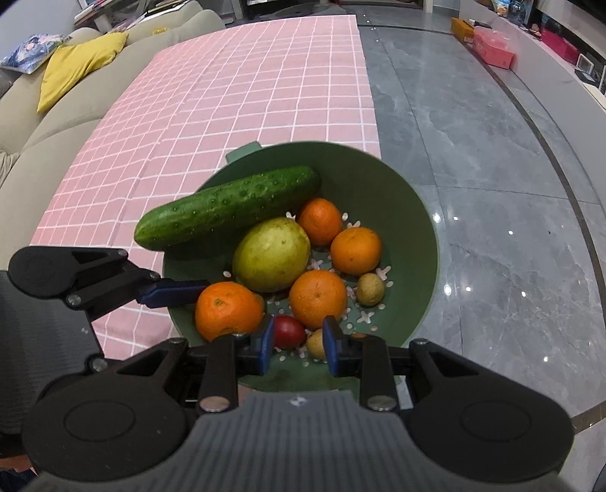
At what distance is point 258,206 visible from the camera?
21.0cm

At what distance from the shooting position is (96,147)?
45.9 cm

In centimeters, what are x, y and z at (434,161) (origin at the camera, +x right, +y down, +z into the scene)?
(44.8, -31.0, 82.4)

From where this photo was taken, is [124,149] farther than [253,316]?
Yes

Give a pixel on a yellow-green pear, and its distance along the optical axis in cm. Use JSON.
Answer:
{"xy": [271, 254], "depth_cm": 21.2}

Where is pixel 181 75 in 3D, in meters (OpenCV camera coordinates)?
(-0.278, -0.428, 0.533)

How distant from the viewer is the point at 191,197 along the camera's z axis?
0.621ft

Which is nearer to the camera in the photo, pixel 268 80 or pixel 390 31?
pixel 268 80

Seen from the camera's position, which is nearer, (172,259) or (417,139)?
(172,259)

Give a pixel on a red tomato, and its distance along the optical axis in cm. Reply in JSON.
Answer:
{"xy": [289, 332], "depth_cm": 21.7}

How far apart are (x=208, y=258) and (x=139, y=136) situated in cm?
36.0

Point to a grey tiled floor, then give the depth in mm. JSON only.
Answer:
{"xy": [492, 189], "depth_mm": 740}

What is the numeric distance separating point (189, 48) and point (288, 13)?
1.535 meters

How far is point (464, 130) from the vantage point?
87.0 cm

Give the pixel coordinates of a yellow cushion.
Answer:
[76, 64]

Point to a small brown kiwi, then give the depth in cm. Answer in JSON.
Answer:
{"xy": [370, 290], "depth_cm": 22.2}

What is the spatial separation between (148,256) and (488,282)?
2.467ft

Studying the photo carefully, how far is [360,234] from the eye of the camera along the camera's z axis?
0.233 meters

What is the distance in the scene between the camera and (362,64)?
1.422ft

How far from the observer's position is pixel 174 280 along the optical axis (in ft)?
0.645

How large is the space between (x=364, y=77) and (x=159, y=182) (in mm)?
373

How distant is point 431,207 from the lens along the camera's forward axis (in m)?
0.749

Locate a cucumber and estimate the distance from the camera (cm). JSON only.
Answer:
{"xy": [227, 208], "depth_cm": 19.8}
